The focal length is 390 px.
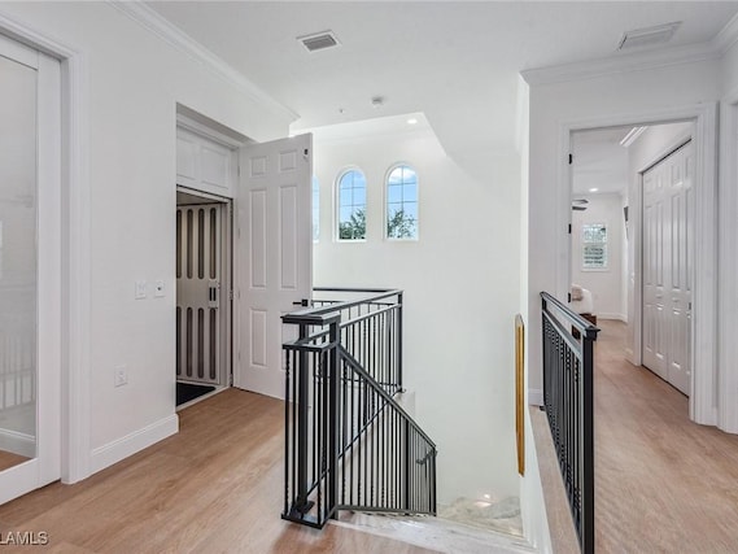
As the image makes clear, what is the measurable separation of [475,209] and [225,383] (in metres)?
3.89

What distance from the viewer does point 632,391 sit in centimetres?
354

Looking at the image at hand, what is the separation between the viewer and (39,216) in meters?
2.12

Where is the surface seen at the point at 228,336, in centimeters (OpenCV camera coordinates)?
(-141, 60, 390)

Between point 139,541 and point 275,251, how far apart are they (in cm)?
237

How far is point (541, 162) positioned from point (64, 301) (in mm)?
3444

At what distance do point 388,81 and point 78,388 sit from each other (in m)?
3.21

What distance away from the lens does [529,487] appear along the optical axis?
298 centimetres

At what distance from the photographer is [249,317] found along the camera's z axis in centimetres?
375

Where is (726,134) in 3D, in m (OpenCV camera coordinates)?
(2.51, -1.00, 2.68)

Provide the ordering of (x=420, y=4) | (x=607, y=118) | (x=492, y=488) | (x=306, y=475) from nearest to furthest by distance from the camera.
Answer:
(x=306, y=475) < (x=420, y=4) < (x=607, y=118) < (x=492, y=488)

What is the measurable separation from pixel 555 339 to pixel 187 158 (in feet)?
10.3

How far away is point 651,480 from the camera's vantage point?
204 centimetres

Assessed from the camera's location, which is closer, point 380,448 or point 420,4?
point 420,4

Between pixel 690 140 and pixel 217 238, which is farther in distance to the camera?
pixel 217 238

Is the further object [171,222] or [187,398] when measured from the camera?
[187,398]

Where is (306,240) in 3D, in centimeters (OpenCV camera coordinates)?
(-56, -33, 348)

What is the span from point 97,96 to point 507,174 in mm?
4669

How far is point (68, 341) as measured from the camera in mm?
2184

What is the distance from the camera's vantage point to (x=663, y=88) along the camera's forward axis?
9.45 feet

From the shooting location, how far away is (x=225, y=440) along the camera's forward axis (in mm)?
2729

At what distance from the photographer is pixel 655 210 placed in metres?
4.03

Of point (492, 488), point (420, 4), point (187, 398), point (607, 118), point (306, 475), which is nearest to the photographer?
point (306, 475)
